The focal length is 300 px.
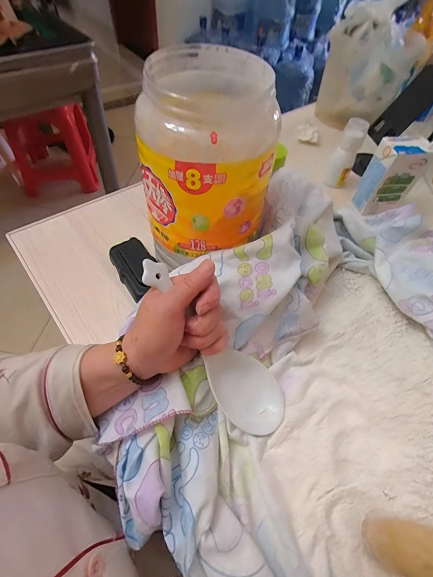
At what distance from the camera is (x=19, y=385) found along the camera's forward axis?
0.275 metres

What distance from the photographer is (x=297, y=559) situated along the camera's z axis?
9.70 inches

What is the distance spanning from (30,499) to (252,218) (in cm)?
31.4

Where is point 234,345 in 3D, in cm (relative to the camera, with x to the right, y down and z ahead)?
(1.9, 6.1, 32.1)

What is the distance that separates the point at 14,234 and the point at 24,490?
1.198 ft

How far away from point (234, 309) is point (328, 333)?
12.9 cm

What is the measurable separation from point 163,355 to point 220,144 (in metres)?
0.189

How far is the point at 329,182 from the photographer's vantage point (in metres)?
0.514

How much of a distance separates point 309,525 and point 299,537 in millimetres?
13

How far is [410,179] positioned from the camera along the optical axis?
44.1 cm

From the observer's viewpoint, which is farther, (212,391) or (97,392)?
(212,391)

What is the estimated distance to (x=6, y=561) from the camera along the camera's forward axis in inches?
6.88

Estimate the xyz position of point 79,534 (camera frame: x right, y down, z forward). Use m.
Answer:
(-0.097, 0.175, 0.215)

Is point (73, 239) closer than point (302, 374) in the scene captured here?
No

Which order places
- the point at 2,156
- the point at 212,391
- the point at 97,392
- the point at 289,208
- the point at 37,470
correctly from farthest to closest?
the point at 2,156, the point at 289,208, the point at 212,391, the point at 97,392, the point at 37,470

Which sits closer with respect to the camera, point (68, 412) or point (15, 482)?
point (15, 482)

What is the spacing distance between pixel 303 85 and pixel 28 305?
7.380 ft

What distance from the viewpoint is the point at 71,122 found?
1.679 meters

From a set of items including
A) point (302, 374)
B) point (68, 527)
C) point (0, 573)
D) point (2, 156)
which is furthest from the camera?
point (2, 156)

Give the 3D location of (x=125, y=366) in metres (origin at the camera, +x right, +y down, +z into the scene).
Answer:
(-0.081, 0.069, 0.267)

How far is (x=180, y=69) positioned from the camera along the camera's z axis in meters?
0.307

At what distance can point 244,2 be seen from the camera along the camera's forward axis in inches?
83.45

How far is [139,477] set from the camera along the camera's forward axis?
24.9cm
